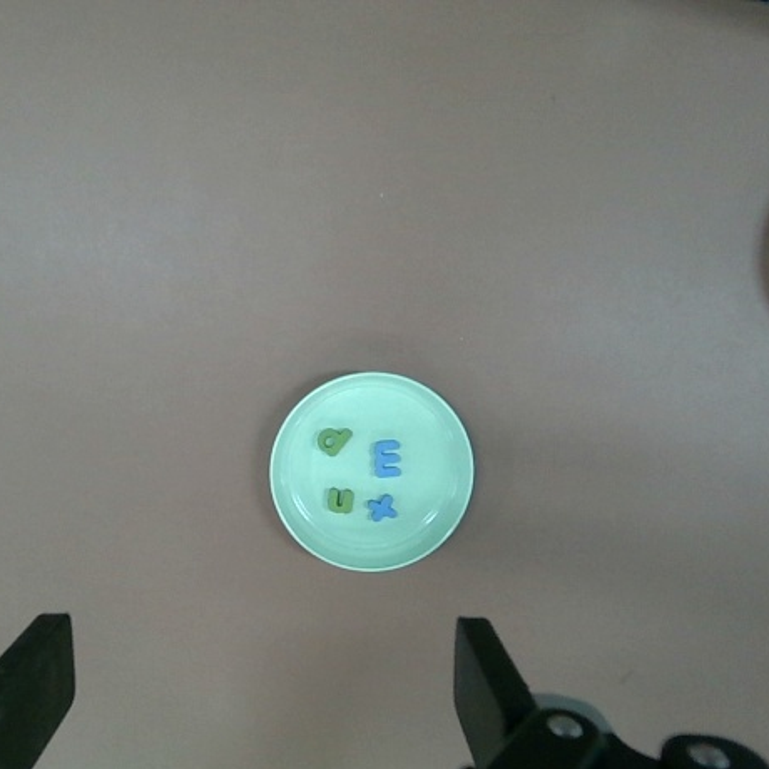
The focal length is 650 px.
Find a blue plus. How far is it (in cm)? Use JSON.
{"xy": [378, 505], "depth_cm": 65.9}
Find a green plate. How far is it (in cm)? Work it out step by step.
Location: (371, 460)
Edges: (269, 472), (473, 472)
Span in pixels = 473 − 269 = 204 px
True span ≈ 20.1 cm
Distance = focal length × true span ÷ span in pixels = 650 × 20.1 ÷ 204 = 64.0 cm
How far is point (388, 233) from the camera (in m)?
0.635
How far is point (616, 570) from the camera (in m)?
0.680
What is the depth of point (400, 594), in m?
0.681
